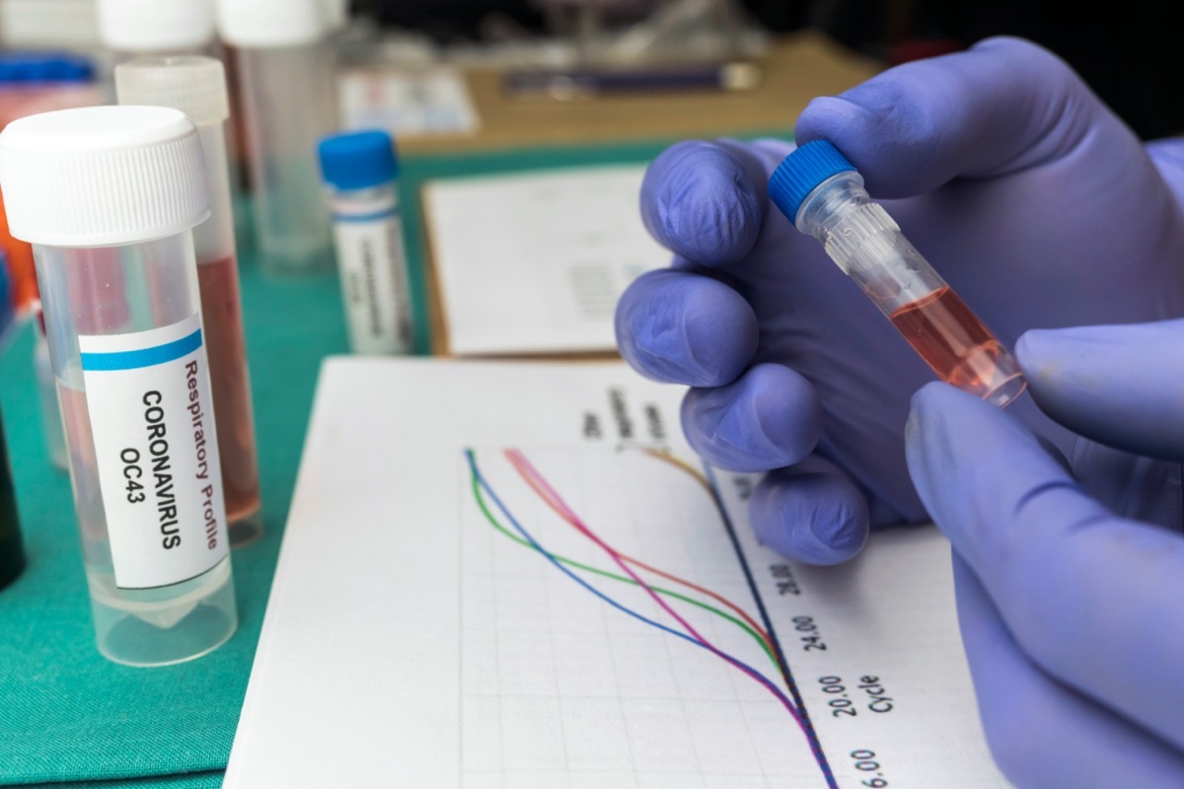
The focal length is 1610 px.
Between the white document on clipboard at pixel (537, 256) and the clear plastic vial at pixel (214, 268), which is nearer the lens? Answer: The clear plastic vial, it seems.
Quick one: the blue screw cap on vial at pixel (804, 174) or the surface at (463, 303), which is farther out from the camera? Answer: The surface at (463, 303) lies farther out.
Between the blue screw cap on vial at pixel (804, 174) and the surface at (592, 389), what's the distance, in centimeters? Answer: They're about 10 centimeters apart.
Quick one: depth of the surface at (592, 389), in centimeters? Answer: Its depth is about 36 centimeters.
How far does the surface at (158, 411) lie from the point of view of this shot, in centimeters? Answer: Maybe 27 centimeters.
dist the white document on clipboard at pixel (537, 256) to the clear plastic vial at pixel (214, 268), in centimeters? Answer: I get 14 centimeters.
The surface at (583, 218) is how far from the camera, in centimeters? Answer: That's 45 centimeters.
